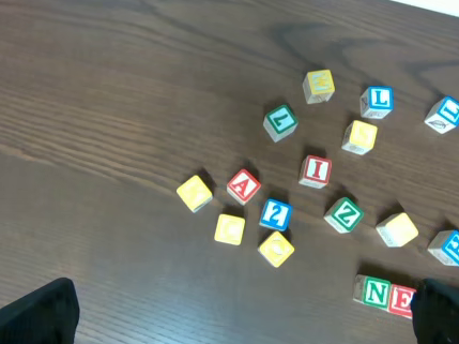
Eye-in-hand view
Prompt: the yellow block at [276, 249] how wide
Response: 3.0cm.

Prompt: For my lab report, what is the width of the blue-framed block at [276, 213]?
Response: 3.0cm.

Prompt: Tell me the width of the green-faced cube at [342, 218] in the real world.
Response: 3.4cm.

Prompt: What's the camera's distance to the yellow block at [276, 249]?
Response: 39.0cm.

